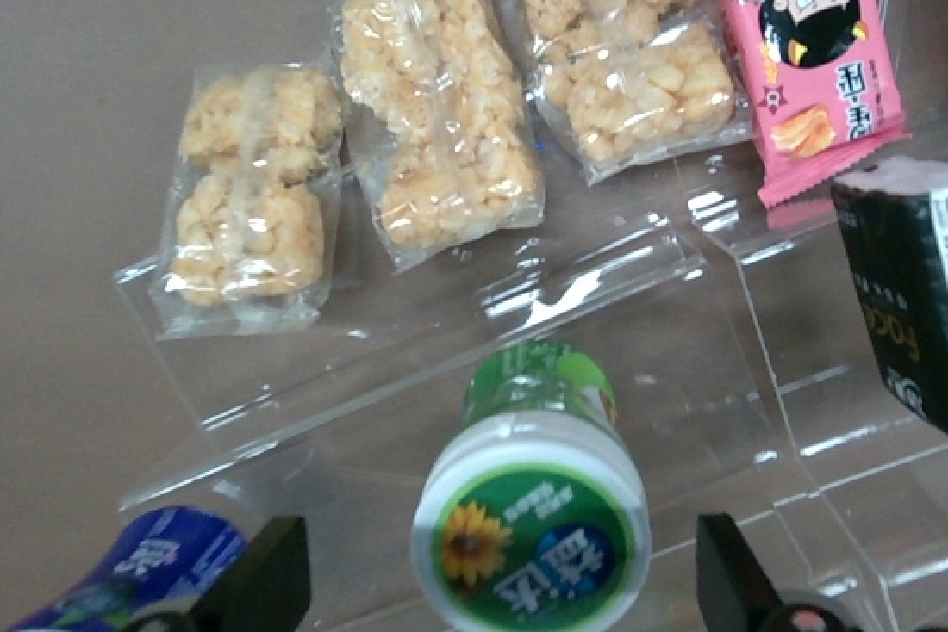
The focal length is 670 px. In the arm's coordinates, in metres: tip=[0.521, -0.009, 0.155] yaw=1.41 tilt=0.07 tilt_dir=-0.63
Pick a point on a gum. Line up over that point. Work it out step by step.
Gum: at (530, 508)
Where the gripper would land: (508, 521)
Offset right in the image: about 0.005 m
Offset up in the image: about 0.007 m
Image right, in the arm's axes = (cos(yaw), sin(yaw)) = (cos(1.41), sin(1.41)) = (0.160, 0.987)
Image up, in the arm's axes = (-sin(yaw), cos(yaw)) = (-0.987, 0.160)
Move = offset right * image right + offset up * image up = 0.005 * (0.160, 0.987) + 0.007 * (-0.987, 0.160) = (-0.006, 0.006) m
New position = tip + move = (0.521, -0.009) + (-0.006, 0.006) = (0.515, -0.003) m
Length of the move = sqrt((-0.006)^2 + 0.006^2) = 0.008 m
Lined up already (within 0.02 m)? 0.008 < 0.02, so yes
